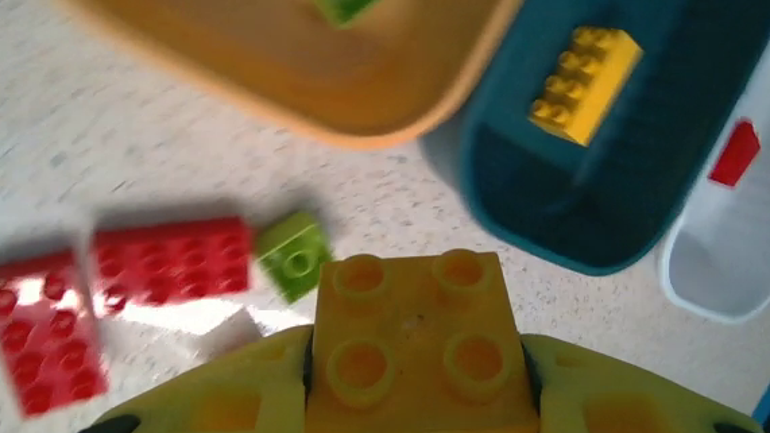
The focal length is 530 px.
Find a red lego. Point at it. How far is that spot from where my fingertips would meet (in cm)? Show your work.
Where the fingertips would meet: pixel (423, 362), depth ≈ 9.3 cm
Red lego: pixel (734, 154), depth ≈ 37.1 cm
Ahead = object depth − fingertip depth = 37.1 − 9.3 = 27.8 cm
Right of the fingertips ≈ 22.5 cm
Down from the fingertips ≈ -4.5 cm
Straight-line distance = √(ahead² + right² + down²) = √(27.8² + 22.5² + (-4.5)²) = 36.0 cm
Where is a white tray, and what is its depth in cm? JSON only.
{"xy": [714, 278], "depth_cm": 41.5}
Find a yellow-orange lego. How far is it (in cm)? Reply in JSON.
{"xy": [414, 339], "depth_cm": 7.8}
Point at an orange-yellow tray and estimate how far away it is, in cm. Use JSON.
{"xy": [391, 104], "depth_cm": 22.1}
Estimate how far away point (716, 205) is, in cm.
43.0
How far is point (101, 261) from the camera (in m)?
0.210
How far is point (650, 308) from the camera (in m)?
0.437
